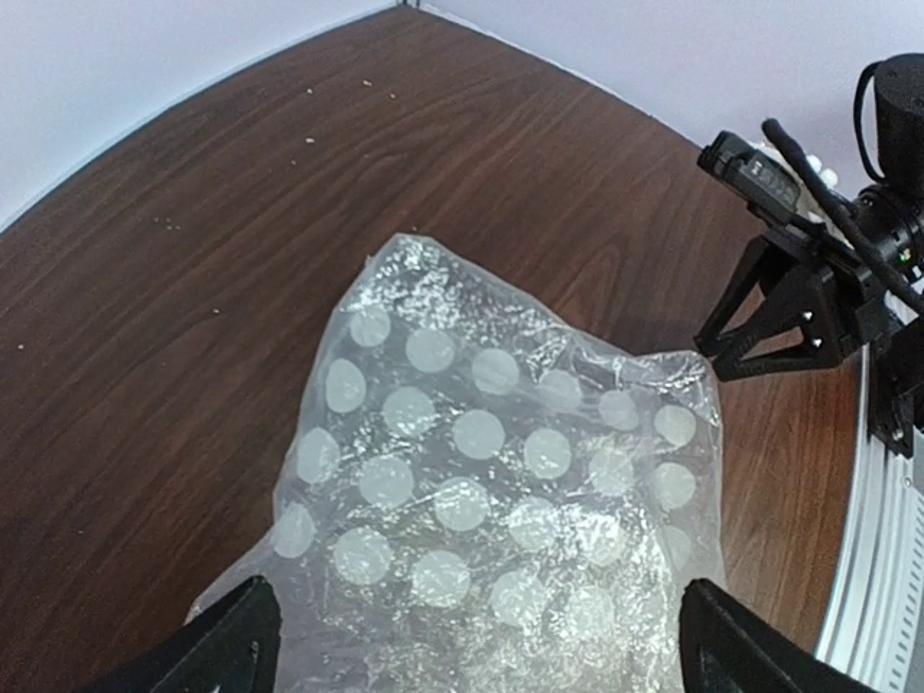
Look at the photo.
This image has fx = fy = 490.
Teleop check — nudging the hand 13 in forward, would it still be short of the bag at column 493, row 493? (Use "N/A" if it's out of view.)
No.
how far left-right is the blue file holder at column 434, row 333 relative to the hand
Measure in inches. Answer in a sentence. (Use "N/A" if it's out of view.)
N/A
